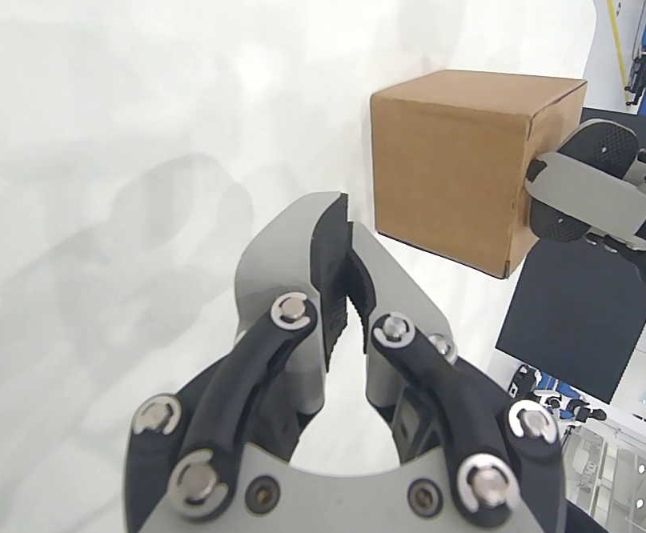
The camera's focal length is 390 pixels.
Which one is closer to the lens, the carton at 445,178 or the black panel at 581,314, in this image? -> The carton is nearer.
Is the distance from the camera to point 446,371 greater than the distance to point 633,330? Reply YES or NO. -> NO.
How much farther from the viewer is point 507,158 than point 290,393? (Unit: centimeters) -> Around 6.9 cm deeper.
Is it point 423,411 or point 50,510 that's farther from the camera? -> Point 50,510 is farther.
